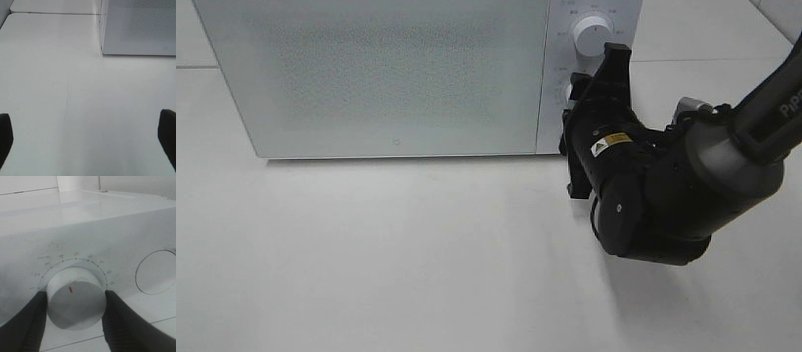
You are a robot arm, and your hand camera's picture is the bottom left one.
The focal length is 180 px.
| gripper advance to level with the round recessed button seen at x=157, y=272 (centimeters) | 2 |
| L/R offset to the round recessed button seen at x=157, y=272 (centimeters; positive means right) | 6 |
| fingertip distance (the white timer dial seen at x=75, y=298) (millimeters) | 16 |
